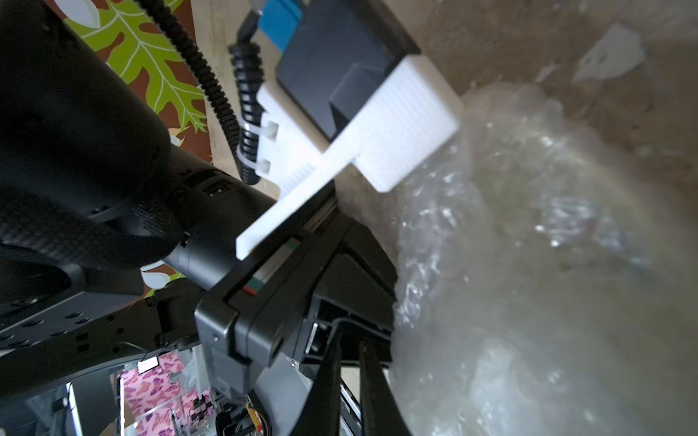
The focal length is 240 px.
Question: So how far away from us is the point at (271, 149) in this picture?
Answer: It's about 88 millimeters away.

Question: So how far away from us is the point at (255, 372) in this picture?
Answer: It's about 92 millimeters away.

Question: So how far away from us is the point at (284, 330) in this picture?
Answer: It's about 84 millimeters away.

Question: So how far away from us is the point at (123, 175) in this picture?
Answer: It's about 91 millimeters away.

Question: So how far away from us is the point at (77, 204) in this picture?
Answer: It's about 90 millimeters away.

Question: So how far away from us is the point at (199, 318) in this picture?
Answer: It's about 79 millimeters away.

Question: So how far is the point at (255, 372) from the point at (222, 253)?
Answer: The distance is about 49 millimeters.

